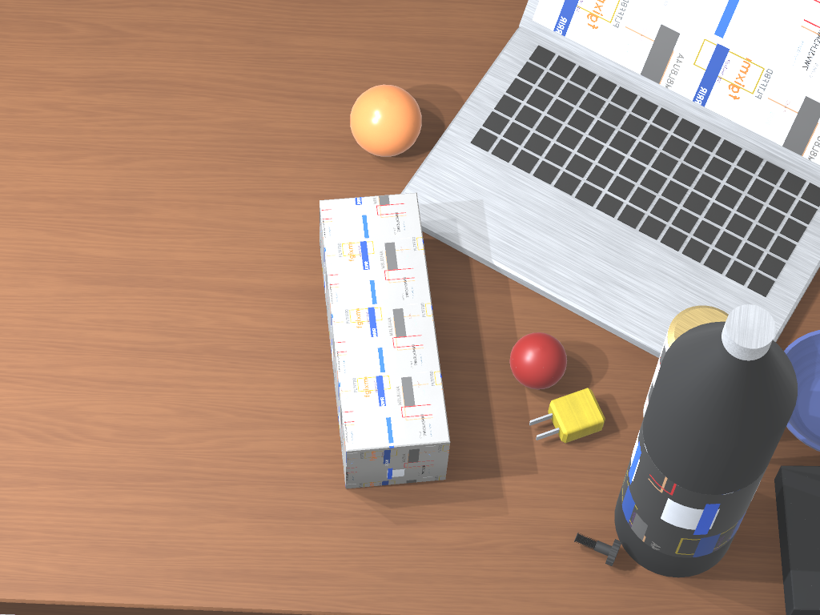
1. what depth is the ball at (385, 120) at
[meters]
1.61
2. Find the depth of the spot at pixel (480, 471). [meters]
1.53
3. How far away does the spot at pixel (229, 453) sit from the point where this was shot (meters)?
1.53
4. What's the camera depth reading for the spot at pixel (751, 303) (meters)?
1.59
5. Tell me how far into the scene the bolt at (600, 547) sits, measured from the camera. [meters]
1.49
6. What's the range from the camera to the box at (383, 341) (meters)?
1.50
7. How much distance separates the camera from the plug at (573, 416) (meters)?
1.53
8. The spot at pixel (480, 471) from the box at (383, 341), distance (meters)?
0.12
